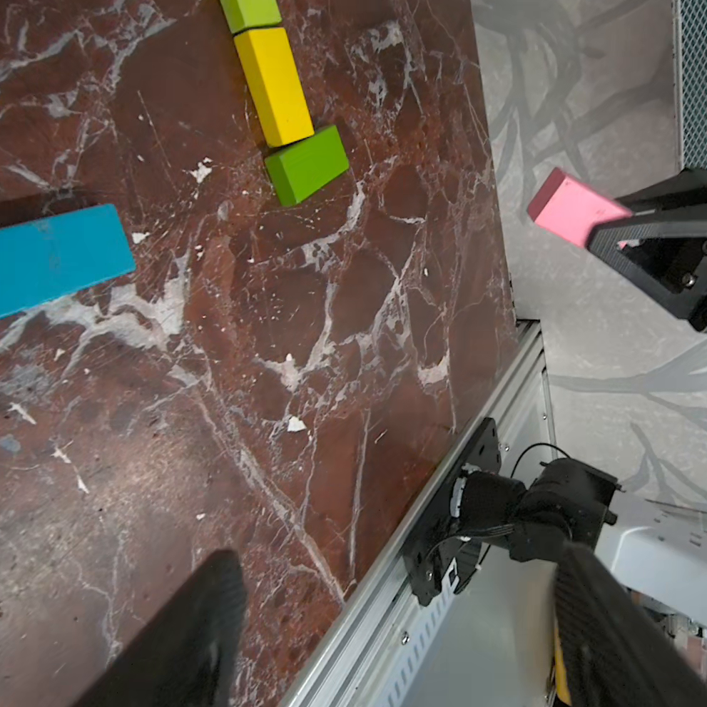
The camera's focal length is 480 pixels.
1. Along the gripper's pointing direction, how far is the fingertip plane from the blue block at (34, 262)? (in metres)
roughly 0.112 metres
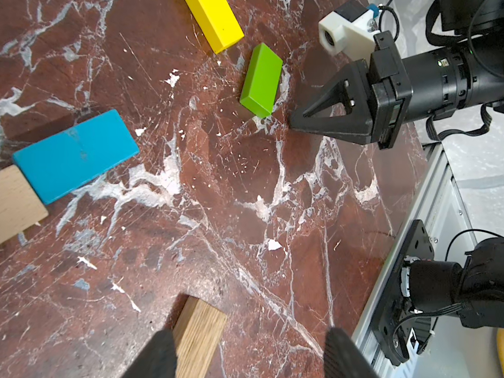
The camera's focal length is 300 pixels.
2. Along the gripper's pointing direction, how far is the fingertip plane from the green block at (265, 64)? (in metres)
roughly 0.239 metres
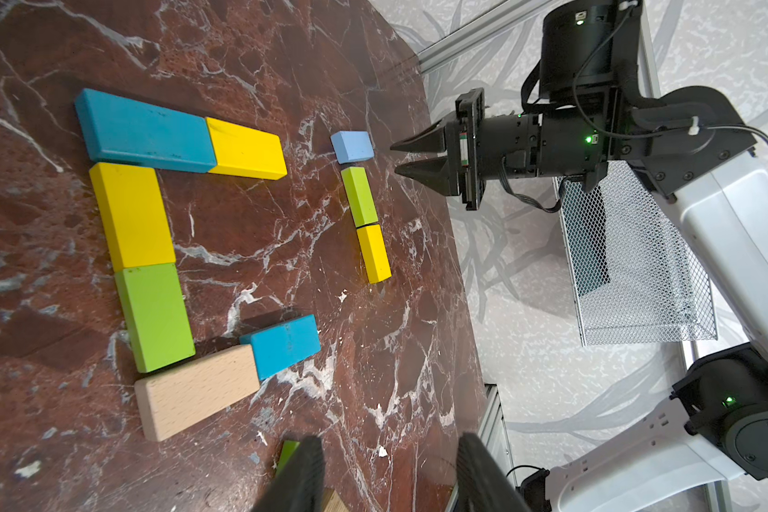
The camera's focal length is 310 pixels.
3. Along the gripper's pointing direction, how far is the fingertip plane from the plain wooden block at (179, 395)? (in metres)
roughly 0.056 metres
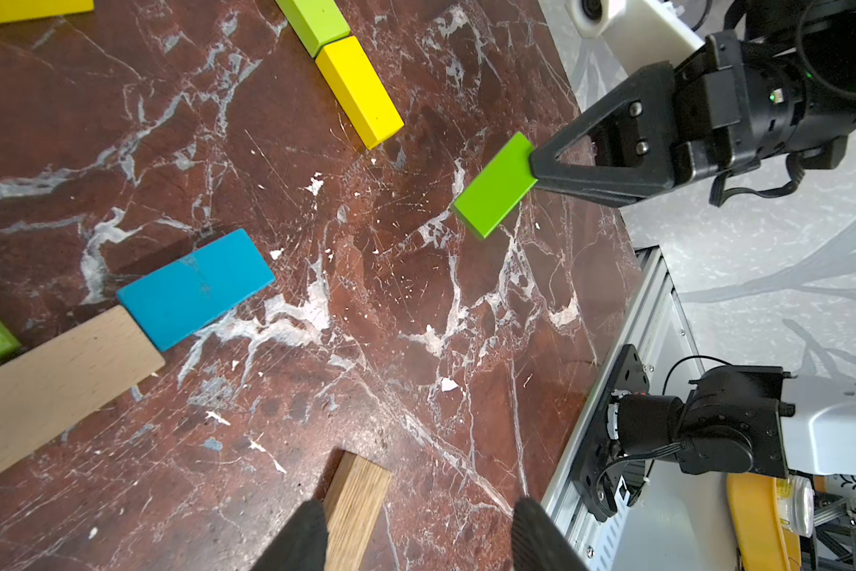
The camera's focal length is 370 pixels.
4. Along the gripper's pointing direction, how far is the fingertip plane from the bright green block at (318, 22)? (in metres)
roughly 0.217 metres
